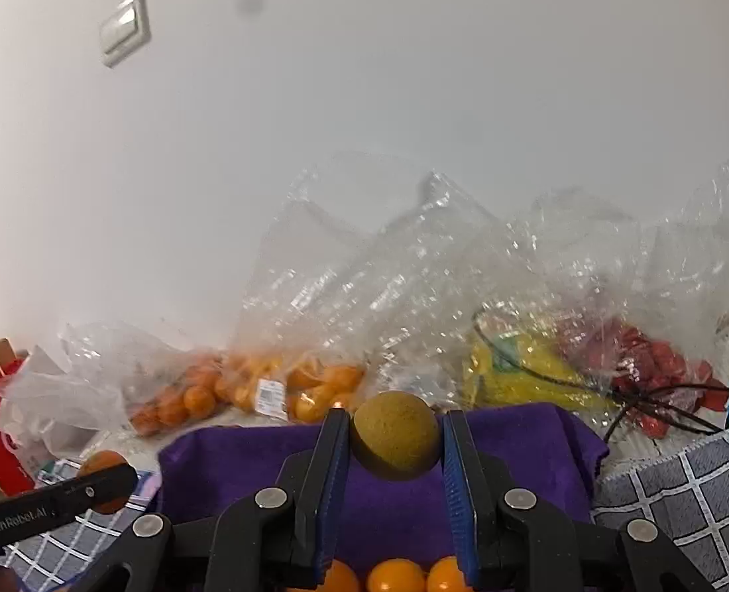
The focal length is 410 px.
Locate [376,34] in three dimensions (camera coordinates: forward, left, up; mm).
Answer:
(349, -7, 262)

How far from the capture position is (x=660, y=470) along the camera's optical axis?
20.8 cm

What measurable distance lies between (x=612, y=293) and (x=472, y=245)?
112 mm

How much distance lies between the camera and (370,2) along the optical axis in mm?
337

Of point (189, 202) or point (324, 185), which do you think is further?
point (189, 202)

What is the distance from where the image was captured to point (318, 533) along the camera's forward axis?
69 mm

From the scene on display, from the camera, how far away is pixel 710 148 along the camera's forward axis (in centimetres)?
30.1

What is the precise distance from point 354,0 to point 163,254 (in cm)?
39.0

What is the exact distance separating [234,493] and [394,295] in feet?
0.773

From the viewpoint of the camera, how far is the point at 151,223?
19.24 inches

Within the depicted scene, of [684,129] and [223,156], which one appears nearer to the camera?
[684,129]

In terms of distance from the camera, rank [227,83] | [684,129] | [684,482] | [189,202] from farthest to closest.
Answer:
[189,202] → [227,83] → [684,129] → [684,482]

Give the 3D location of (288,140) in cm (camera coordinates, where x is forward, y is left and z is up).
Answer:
(41.1, 8.3, 16.7)

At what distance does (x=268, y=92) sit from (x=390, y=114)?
0.136 metres

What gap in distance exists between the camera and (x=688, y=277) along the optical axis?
28.3 centimetres

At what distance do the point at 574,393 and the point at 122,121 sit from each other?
23.95 inches

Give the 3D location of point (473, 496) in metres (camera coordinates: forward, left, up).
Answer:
(0.075, -0.022, -0.042)

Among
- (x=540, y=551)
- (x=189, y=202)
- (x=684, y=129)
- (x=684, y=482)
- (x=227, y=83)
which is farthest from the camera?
(x=189, y=202)

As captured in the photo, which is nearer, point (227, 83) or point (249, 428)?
point (249, 428)

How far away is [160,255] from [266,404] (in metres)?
0.259

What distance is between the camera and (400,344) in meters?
0.371

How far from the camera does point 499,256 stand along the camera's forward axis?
27.4 centimetres

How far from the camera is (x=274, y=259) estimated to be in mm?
392
